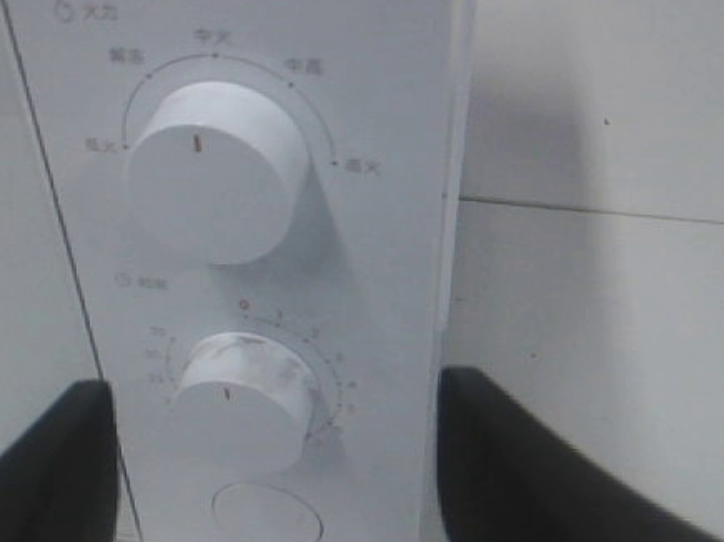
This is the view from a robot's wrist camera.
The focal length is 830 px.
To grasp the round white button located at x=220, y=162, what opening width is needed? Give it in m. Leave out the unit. 0.034
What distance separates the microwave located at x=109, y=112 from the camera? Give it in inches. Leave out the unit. 7.2
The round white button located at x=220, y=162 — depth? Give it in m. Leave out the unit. 0.163
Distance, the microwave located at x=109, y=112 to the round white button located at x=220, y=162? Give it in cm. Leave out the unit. 3.4
